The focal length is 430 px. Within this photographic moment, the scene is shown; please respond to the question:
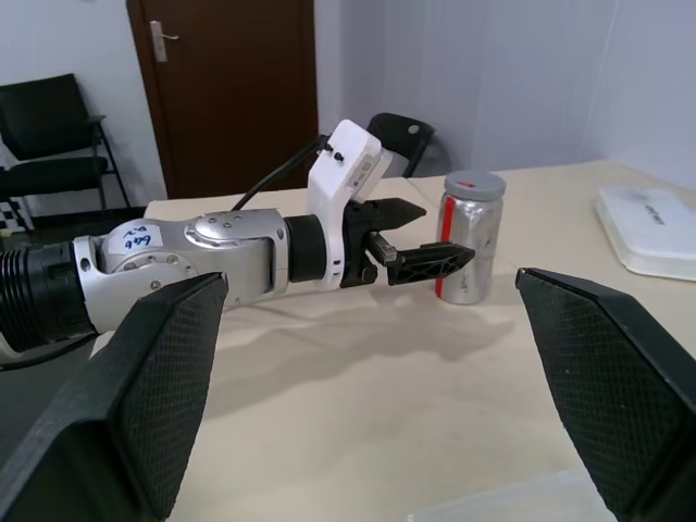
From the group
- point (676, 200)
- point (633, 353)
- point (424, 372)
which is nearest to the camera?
point (633, 353)

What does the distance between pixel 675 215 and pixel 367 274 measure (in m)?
0.399

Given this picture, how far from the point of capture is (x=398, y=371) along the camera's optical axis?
302 millimetres

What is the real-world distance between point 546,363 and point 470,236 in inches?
10.29

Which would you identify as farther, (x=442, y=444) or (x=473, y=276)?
(x=473, y=276)

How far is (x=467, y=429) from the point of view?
0.840ft

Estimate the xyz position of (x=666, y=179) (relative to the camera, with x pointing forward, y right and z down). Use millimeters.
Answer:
(666, 520, -117)

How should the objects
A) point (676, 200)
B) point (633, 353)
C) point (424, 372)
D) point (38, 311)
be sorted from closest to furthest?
1. point (633, 353)
2. point (38, 311)
3. point (424, 372)
4. point (676, 200)

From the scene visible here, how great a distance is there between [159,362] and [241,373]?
0.248 metres

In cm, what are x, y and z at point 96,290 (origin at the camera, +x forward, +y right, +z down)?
(22.8, -13.1, 2.0)

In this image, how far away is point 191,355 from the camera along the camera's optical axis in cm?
7.8

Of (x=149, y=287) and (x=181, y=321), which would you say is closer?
(x=181, y=321)

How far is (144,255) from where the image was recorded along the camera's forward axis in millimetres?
234

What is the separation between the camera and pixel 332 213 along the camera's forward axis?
0.278 meters

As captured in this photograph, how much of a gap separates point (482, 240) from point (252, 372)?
8.11 inches

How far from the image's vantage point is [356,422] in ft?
0.861

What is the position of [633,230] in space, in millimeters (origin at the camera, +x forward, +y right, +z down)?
(447, 314, -25)

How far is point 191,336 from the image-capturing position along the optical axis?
0.258 ft

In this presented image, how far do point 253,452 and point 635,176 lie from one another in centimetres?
72.4

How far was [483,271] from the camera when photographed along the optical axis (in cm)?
35.9

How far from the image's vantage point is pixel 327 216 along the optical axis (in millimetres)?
280

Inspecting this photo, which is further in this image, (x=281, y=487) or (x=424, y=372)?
(x=424, y=372)
